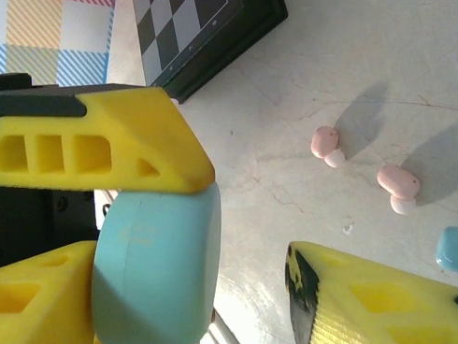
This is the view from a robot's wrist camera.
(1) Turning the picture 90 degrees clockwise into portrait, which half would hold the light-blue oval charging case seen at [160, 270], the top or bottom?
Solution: Top.
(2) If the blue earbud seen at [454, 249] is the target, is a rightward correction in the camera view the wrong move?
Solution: No.
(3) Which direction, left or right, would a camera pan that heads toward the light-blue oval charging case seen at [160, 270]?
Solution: Left.
